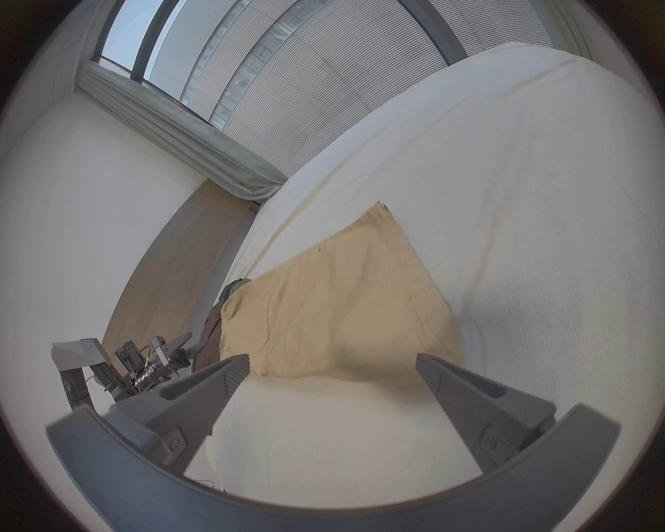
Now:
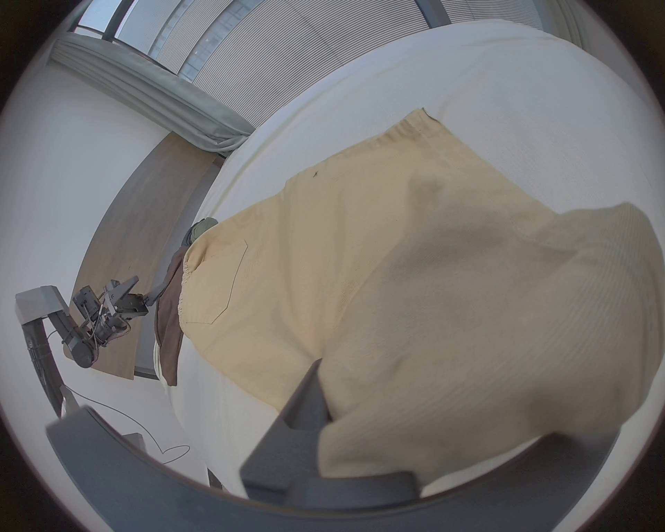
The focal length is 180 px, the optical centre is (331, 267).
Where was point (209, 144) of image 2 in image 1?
[244, 193]
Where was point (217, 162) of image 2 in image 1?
[252, 209]
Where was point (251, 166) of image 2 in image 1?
[287, 231]
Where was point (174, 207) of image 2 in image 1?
[212, 253]
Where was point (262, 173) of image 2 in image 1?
[299, 248]
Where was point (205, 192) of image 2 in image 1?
[241, 239]
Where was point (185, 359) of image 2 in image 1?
[224, 418]
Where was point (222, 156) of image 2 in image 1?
[257, 203]
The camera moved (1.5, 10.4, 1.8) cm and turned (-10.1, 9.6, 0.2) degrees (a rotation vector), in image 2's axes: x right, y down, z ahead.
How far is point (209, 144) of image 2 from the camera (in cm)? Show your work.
Match in image 1: (244, 193)
Lens distortion: too large to triangulate
Estimated depth ≈ 89.4 cm
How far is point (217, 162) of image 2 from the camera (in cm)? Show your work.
Match in image 1: (252, 209)
Lens distortion: too large to triangulate
Estimated depth ≈ 103.6 cm
